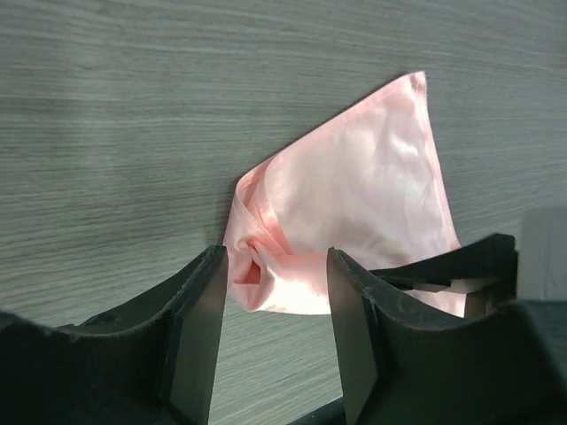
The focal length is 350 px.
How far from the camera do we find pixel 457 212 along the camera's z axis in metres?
0.335

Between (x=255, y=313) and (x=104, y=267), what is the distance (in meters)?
0.099

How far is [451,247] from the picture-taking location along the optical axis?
0.321 meters

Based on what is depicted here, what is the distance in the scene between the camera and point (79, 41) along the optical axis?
158 millimetres

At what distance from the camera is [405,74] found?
27.1cm

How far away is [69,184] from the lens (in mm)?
165

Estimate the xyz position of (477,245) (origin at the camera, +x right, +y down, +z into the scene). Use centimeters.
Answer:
(10.2, 1.7, 18.3)

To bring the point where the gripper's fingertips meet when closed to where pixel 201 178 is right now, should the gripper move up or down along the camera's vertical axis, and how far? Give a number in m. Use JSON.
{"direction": "up", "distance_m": 0.039}

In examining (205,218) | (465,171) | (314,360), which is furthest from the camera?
(465,171)

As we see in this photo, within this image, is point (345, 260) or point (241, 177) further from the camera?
point (241, 177)

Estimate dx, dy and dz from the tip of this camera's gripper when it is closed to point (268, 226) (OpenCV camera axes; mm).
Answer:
(-6, -11, 70)

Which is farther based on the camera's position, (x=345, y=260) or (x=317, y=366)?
(x=317, y=366)

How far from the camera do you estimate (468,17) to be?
0.984 ft

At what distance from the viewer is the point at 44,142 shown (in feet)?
0.516

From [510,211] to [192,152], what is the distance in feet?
1.197

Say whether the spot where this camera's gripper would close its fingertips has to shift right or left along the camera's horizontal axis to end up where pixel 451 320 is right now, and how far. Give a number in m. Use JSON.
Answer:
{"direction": "right", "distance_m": 0.038}

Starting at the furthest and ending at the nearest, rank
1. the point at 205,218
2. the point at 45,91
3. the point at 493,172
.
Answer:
the point at 493,172, the point at 205,218, the point at 45,91

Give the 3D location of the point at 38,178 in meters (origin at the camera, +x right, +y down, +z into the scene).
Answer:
(-0.113, -0.017, 0.158)

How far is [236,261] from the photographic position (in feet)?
0.668

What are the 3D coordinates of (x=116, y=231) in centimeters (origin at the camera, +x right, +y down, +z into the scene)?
(-8.7, 0.9, 17.9)

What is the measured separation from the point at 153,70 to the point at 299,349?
0.207m

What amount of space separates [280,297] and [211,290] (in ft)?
0.305

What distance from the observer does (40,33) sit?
0.151 metres

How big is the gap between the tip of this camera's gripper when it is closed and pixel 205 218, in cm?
7.1

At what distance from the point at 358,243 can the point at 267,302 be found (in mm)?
98

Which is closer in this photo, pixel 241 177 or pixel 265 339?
pixel 241 177

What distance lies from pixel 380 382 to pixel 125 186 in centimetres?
15.5
